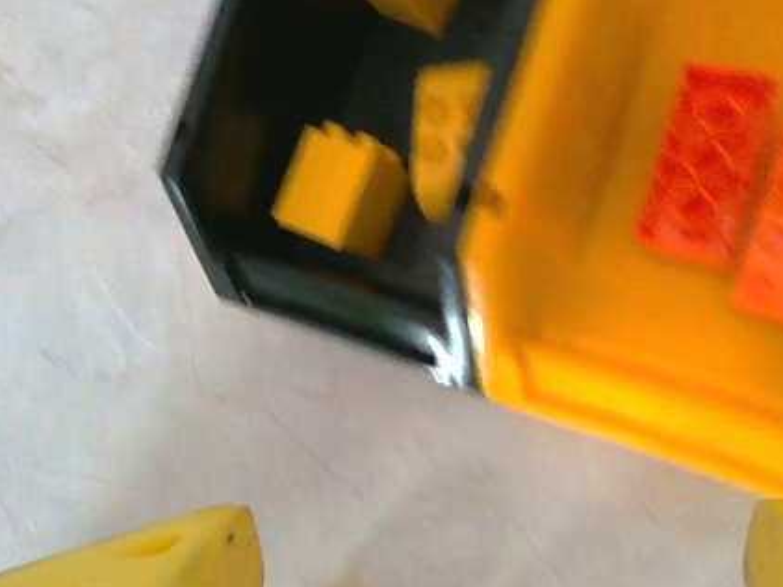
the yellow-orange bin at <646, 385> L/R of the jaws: Right.
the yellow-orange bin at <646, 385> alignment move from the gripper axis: 4.4 centimeters to the right / 5.2 centimeters down.
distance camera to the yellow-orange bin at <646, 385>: 21.1 centimeters.
